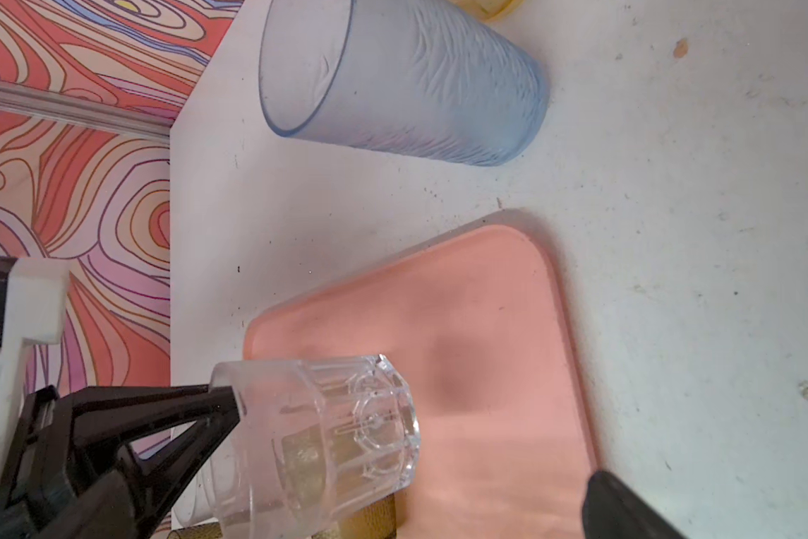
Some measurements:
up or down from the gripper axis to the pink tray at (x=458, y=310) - Down
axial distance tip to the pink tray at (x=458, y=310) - 181 millimetres
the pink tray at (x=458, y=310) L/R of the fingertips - Right
